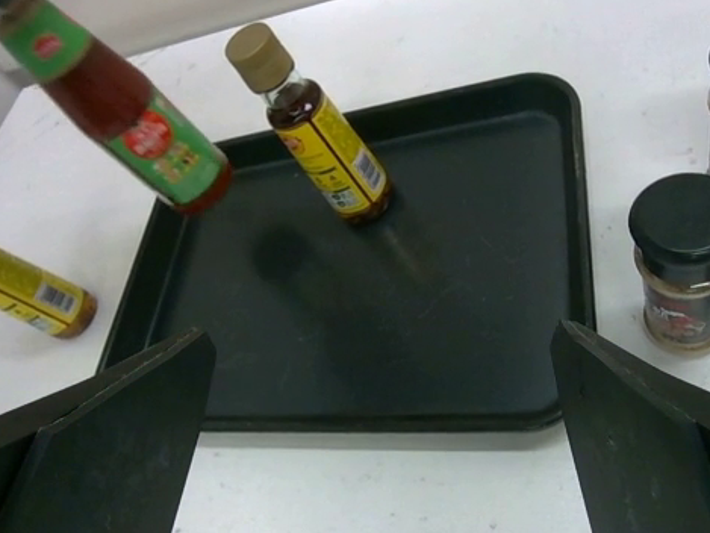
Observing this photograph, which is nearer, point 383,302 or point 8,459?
point 8,459

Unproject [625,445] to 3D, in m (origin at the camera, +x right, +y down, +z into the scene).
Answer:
(0.046, 0.030, 0.098)

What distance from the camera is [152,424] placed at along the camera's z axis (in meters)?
0.117

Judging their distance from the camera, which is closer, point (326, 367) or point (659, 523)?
point (659, 523)

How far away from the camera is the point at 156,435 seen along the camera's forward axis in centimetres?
11.9

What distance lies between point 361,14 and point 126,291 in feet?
1.050

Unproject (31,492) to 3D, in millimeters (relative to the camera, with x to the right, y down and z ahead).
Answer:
(-43, 30, 82)

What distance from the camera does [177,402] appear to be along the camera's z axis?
13.0cm

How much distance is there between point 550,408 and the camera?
301mm

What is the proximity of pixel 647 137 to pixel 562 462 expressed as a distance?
0.675 feet

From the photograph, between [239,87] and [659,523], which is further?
[239,87]

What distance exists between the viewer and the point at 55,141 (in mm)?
686

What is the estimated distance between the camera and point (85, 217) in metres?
0.584

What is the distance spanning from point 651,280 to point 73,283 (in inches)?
17.28

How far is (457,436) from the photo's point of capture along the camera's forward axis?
32.1 cm

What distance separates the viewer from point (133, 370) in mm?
116

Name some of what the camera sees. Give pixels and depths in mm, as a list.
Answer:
- green-and-red bottle (126,118): 363 mm
- tray (368,333): 378 mm

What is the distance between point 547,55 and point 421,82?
0.324ft
